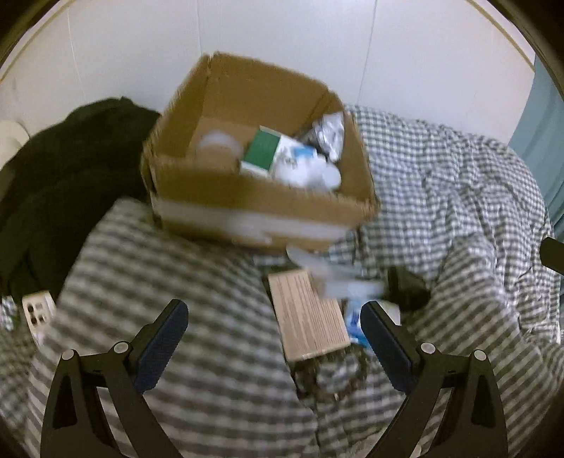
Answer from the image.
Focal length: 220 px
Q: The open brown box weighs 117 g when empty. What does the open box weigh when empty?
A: The open brown box weighs 117 g when empty.
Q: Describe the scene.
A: An open brown box with several items inside sits on rumpled checked fabric. In front of it lie a tan rectangular object and a few other small things, with dark gripper fingers at the bottom of the view. A black cloth is on the left, and a pale wall is behind.
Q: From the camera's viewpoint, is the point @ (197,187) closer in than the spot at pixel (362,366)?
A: yes
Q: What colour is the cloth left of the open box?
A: Black
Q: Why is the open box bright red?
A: It isn't red; it's brown.
